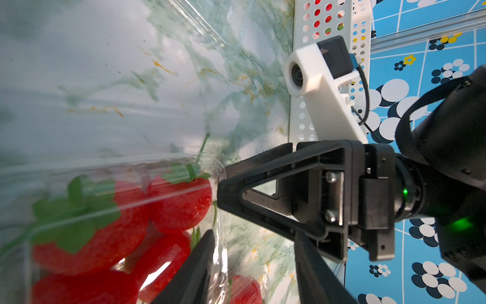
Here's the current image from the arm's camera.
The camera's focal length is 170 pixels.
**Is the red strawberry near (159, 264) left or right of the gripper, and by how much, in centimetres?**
I'd say 5.4 cm left.

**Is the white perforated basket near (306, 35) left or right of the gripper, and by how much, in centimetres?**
I'd say 8.0 cm right.

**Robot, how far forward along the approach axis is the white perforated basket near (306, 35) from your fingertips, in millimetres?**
Approximately 223 mm.

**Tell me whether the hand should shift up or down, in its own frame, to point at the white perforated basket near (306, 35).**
Move up.

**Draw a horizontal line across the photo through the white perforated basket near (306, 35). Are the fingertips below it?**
Yes.

